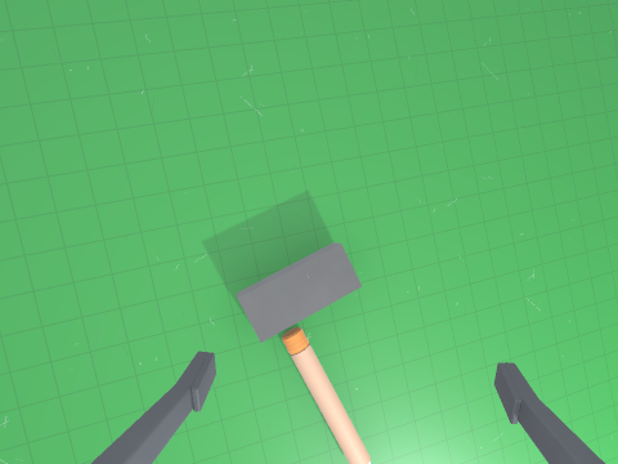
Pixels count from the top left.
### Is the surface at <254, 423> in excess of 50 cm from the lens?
no

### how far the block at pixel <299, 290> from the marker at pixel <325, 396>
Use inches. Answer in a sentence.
As the crow flies, the block at pixel <299, 290> to the marker at pixel <325, 396> is 2.7 in.

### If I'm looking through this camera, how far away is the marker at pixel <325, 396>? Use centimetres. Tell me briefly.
The depth of the marker at pixel <325, 396> is 27.2 cm.

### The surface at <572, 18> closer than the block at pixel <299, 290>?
no

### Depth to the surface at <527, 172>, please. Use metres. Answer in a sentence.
In this image, the depth of the surface at <527, 172> is roughly 0.313 m.

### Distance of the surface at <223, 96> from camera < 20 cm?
no

